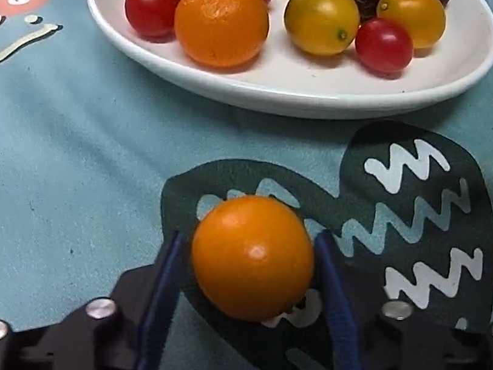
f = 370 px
### Where the white plate at <181, 74> currently is, that's where the small orange fruit at <252, 256> should go; what's the move in the camera's left/right, up/down and forward/back directions? I need it in centimeters.
left 2.6 cm, then up 5.7 cm, then forward 3.8 cm

### Fingers open to 2 cm. Is the small orange fruit at <252, 256> narrow enough for them?
no

